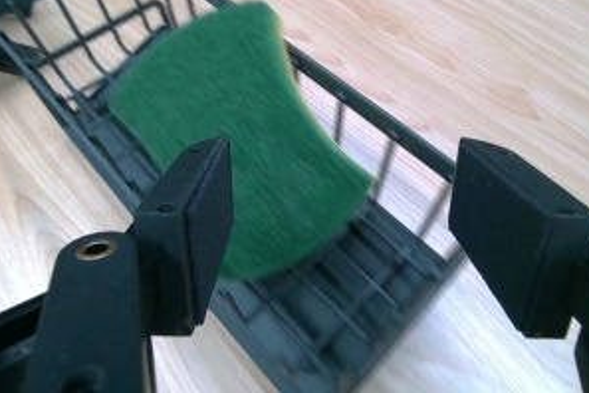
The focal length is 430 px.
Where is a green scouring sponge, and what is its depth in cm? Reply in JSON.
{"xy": [207, 88], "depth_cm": 16.4}
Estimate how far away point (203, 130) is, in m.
0.164
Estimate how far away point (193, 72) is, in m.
0.166
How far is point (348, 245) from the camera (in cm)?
23.2
